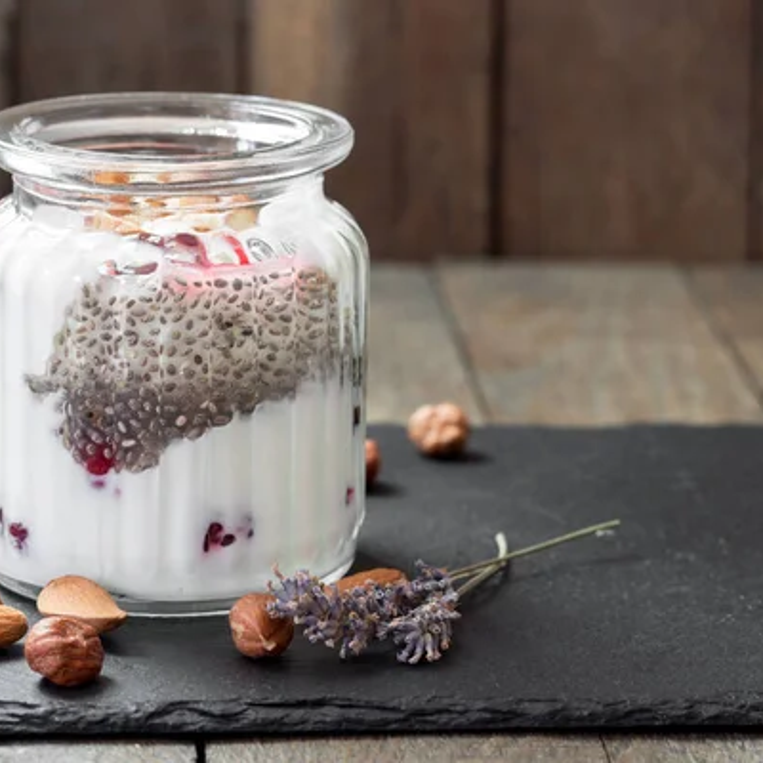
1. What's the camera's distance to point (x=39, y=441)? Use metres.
Close to 0.594 meters.
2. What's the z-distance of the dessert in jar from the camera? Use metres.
0.579 meters or so.
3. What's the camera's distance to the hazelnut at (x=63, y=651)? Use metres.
0.559 meters or so.
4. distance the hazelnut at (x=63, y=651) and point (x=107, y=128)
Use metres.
Around 0.128 meters, point to point.
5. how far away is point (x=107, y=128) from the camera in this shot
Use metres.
0.633 meters, roughly.
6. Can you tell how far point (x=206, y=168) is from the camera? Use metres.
0.578 meters, roughly.
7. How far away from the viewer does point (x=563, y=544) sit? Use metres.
Approximately 0.650 meters.
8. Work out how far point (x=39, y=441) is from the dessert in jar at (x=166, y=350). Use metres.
About 0.035 meters apart.
